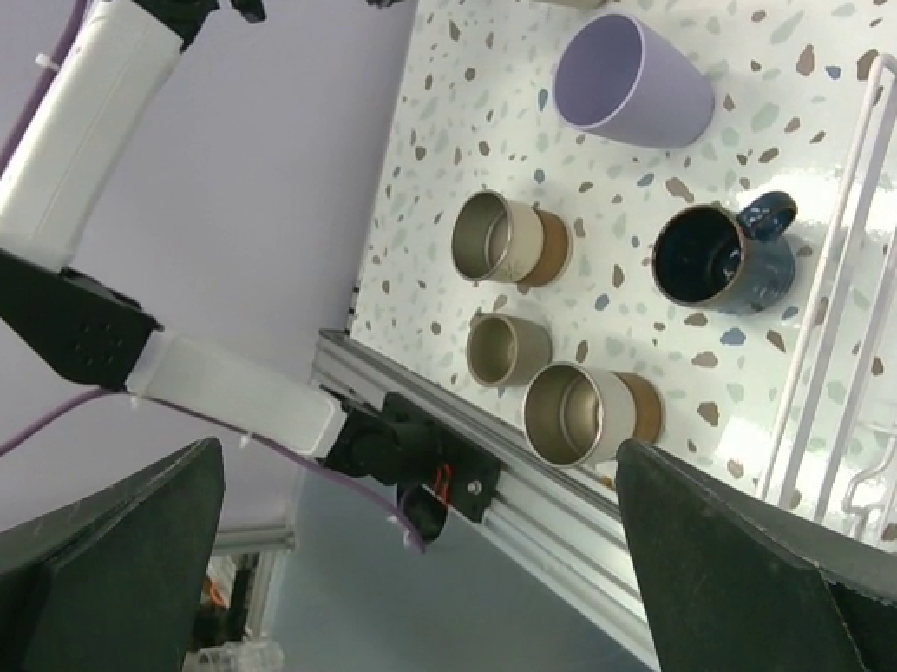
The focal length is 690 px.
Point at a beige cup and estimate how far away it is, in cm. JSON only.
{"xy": [582, 412], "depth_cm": 54.5}
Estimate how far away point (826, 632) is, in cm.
6.8
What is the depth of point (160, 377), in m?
0.517
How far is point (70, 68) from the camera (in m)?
0.425
